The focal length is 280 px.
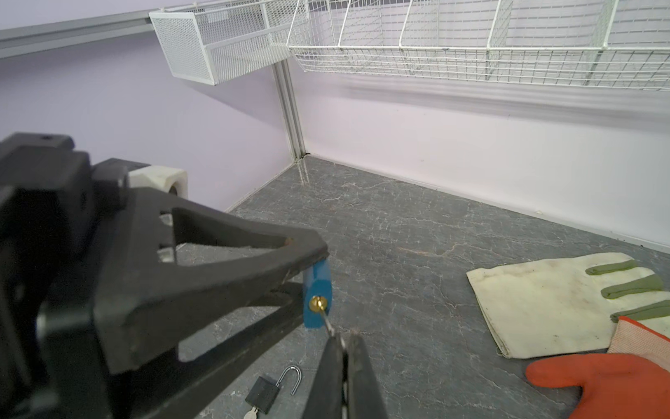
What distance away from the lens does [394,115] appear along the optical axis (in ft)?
2.088

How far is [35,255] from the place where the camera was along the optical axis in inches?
2.77

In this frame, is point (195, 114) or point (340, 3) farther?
point (195, 114)

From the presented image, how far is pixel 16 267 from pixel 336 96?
709 mm

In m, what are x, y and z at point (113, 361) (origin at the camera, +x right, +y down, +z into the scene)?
(-0.053, 0.034, 0.070)

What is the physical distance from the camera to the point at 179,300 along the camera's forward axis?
0.252 ft

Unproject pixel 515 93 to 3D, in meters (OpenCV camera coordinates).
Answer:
(0.322, -0.194, 0.477)

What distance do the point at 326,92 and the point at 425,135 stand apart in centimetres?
28.6

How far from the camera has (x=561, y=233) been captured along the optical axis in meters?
0.487

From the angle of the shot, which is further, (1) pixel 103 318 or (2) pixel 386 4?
(2) pixel 386 4

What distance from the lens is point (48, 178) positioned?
0.069 m

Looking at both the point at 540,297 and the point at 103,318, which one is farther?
the point at 540,297

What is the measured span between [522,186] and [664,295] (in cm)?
24.3

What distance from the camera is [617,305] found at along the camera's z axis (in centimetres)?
37.0

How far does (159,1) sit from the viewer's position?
505 millimetres

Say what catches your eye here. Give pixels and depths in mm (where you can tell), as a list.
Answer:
- black padlock (268, 394): 362 mm
- key (331, 331)

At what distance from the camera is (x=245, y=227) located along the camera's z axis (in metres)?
0.124

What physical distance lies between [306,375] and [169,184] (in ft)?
0.448
